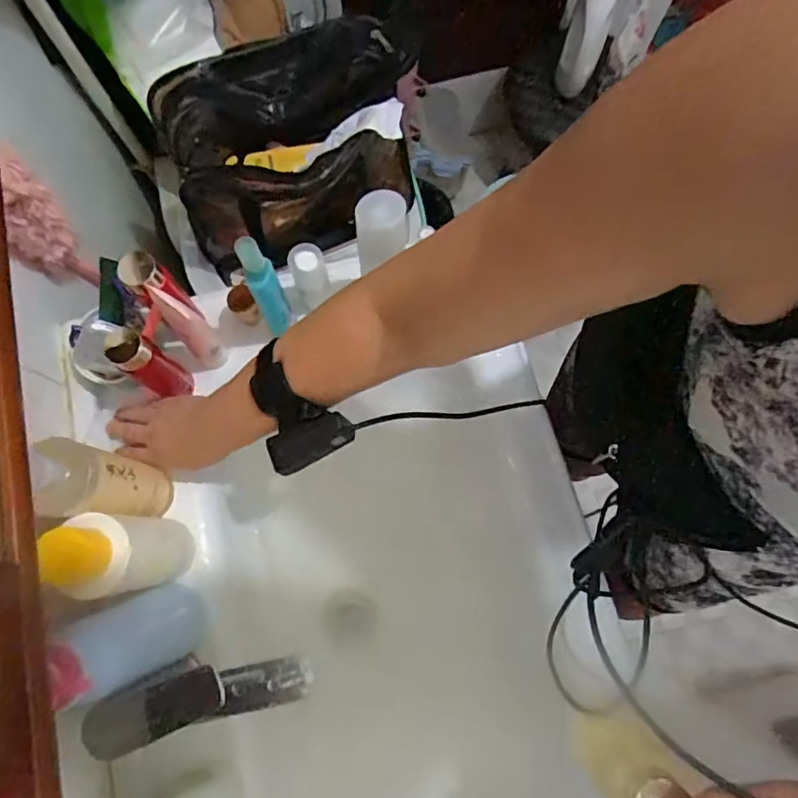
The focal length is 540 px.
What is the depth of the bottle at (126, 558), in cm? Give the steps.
Endpoints: (37, 553), (196, 553)
Actual span ≈ 14.3 cm
Span in pixels = 196 − 37 = 159 px
Depth = focal length × actual span / span in pixels = 540 × 14.3 / 159 = 48.6 cm
